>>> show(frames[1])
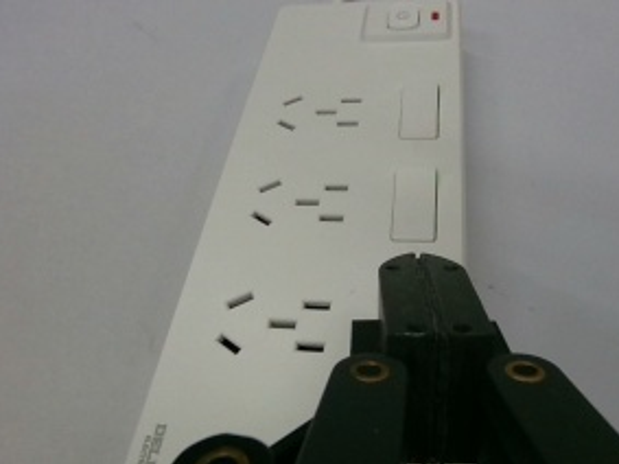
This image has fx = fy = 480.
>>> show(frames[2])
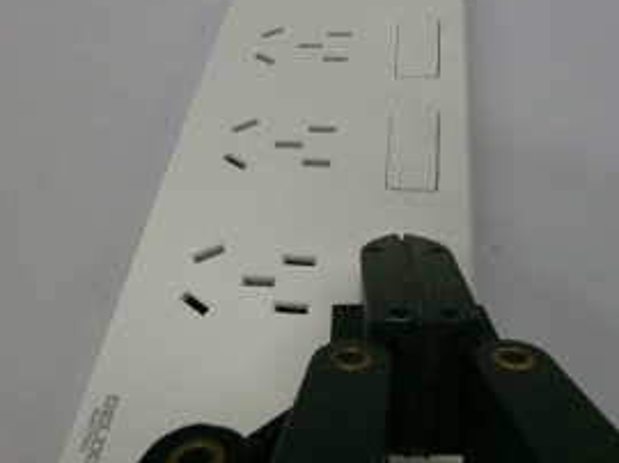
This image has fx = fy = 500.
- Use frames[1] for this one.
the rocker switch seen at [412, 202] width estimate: 0.014m.
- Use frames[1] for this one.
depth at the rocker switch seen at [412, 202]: 0.153m.
